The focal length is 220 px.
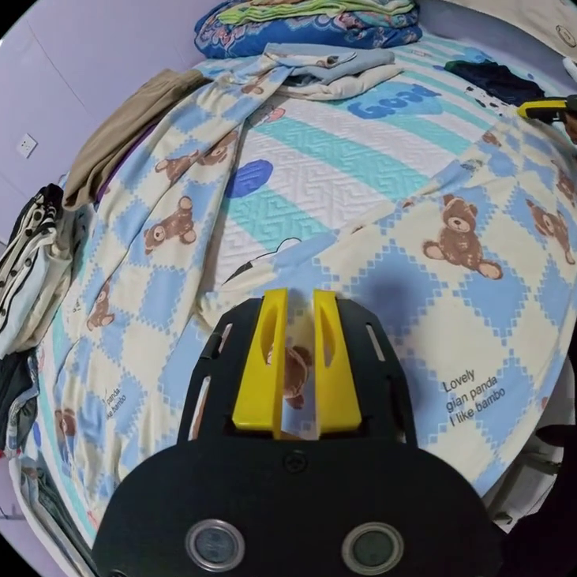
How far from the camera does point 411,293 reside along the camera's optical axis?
275mm

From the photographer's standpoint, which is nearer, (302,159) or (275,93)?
(302,159)

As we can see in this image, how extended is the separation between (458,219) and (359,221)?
171 millimetres

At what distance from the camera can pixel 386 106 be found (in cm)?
47.4

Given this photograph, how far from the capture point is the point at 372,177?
0.38 meters

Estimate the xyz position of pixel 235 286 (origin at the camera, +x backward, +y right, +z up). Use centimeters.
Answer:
(-34.4, -8.3, 0.4)

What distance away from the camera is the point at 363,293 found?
0.29 meters

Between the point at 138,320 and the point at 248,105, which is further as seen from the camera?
the point at 248,105

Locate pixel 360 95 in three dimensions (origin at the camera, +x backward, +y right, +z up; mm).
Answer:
(-525, 218, 614)

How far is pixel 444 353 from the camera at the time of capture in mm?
233

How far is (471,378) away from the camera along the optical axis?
8.23 inches

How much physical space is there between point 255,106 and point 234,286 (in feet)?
1.76

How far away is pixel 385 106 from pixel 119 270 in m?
0.83

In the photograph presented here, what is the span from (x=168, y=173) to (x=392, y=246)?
523 millimetres

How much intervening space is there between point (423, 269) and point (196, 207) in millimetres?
430

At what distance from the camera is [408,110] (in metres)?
0.45

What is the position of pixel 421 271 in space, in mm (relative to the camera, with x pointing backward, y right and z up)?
(-282, 190, 26)

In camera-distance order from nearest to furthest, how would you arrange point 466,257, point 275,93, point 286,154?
1. point 466,257
2. point 286,154
3. point 275,93

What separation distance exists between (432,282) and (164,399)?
0.43 metres

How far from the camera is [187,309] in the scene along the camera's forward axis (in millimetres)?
335

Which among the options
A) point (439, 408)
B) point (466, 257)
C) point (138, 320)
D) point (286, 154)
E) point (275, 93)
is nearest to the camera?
point (439, 408)

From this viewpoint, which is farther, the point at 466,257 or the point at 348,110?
the point at 348,110

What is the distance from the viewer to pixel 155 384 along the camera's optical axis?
0.984 feet
